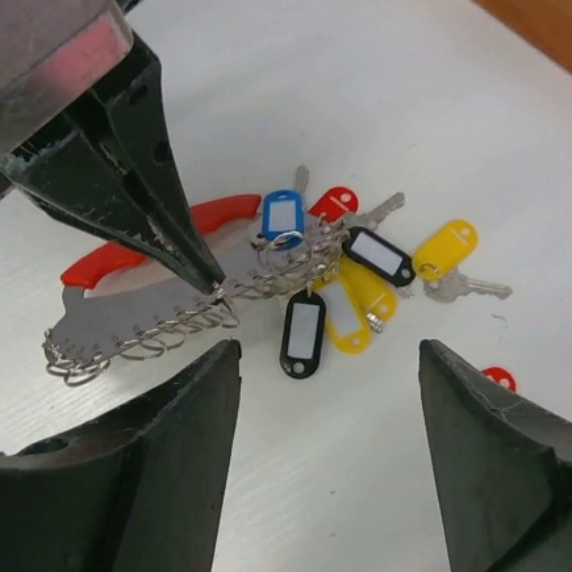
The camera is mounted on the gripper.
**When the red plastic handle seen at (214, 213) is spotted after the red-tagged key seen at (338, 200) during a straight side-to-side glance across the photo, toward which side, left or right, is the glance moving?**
left

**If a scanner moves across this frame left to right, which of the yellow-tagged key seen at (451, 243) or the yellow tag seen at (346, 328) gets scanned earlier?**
the yellow tag

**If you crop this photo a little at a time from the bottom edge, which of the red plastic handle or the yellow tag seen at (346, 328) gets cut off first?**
the yellow tag

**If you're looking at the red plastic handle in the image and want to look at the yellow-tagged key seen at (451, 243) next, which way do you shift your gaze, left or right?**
right

